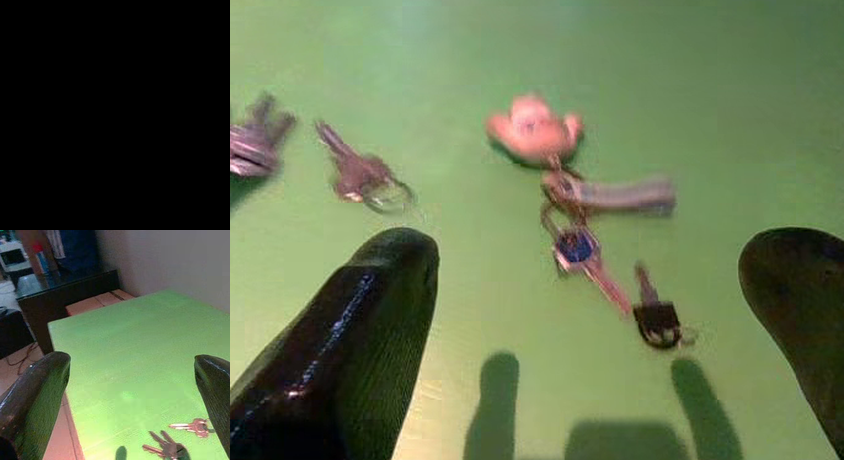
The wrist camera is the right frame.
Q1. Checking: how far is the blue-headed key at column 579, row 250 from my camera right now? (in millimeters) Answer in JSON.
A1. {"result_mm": 250}

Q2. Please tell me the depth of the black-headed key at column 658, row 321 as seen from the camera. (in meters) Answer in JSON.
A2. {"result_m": 0.238}

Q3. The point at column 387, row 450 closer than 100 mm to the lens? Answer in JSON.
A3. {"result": true}

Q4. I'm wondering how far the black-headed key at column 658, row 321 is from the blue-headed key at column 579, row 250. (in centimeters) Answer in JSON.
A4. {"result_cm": 5.2}

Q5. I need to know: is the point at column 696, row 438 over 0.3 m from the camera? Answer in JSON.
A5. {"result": false}

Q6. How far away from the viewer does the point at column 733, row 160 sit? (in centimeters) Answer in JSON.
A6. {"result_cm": 30.5}

